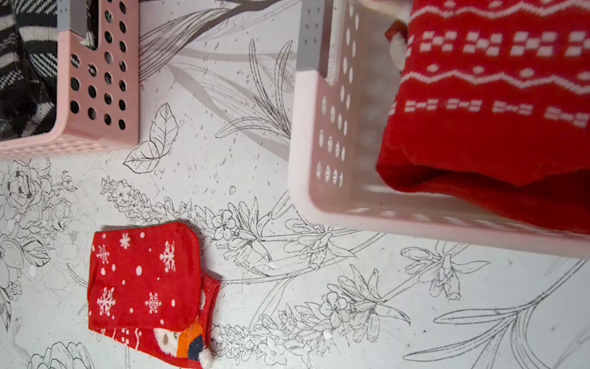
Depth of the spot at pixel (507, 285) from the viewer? Somewhere near 211mm.
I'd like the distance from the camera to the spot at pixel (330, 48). Around 186mm.
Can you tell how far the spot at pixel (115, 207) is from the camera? Roughly 294mm from the viewpoint.
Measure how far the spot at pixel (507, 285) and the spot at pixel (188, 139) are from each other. 237mm
